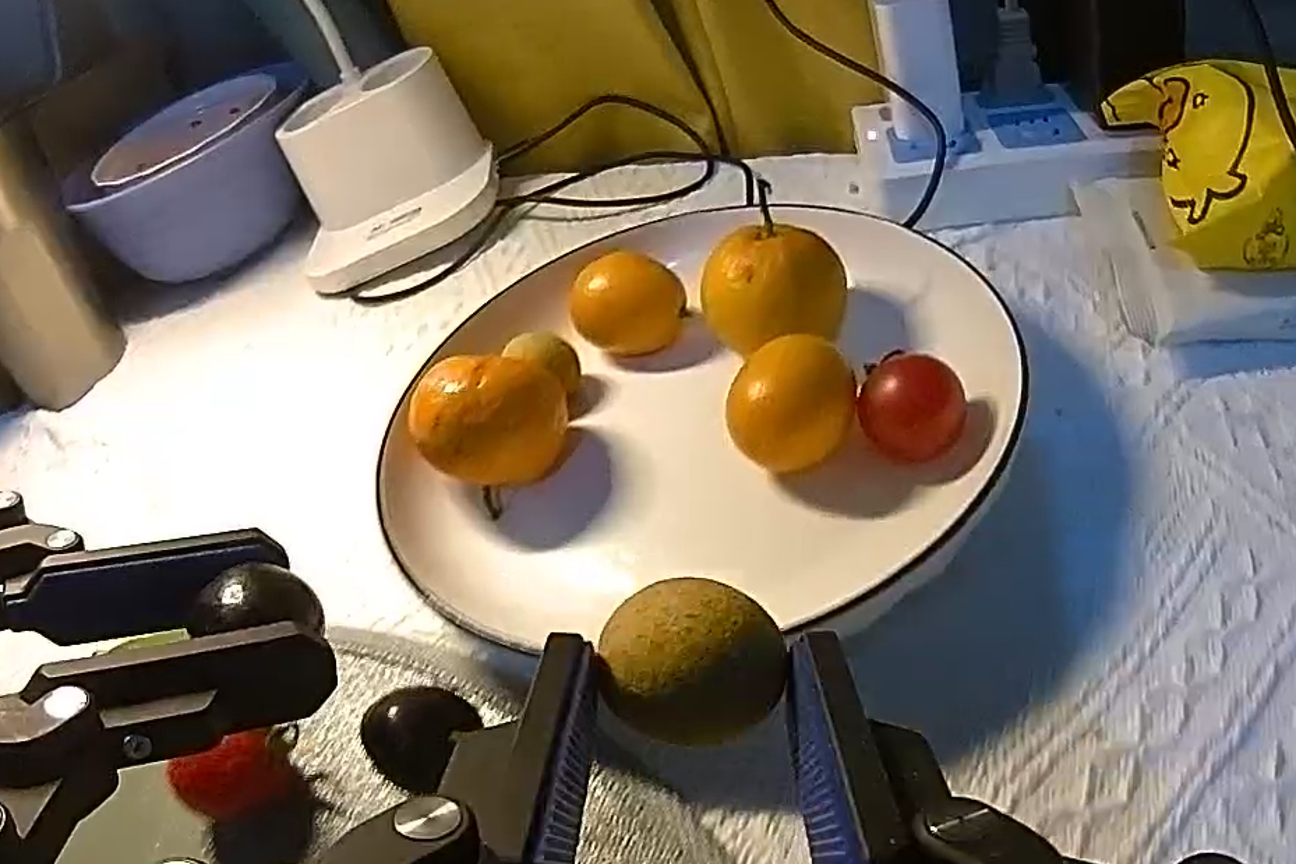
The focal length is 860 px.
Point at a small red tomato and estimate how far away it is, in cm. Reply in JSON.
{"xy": [914, 406], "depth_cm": 20.6}
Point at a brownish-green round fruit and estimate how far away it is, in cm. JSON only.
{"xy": [691, 686], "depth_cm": 11.4}
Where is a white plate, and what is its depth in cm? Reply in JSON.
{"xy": [1002, 413], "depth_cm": 20.0}
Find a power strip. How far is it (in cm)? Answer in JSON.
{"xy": [995, 148], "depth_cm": 29.4}
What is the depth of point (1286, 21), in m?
0.31
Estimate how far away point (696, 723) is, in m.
0.12
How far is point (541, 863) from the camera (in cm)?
7.6
